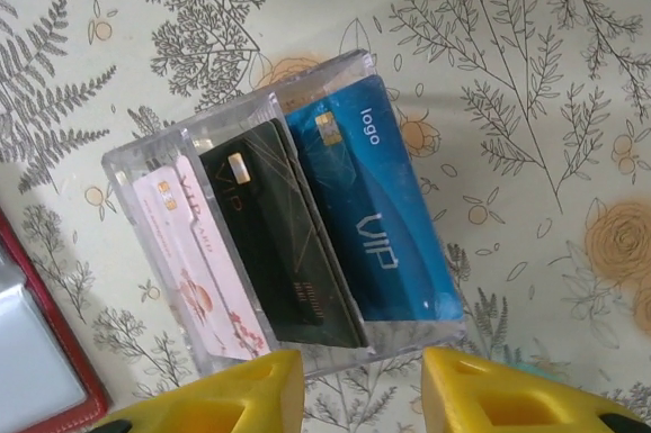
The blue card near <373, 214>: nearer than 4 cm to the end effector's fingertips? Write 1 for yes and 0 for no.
0
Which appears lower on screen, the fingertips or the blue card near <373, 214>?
the fingertips
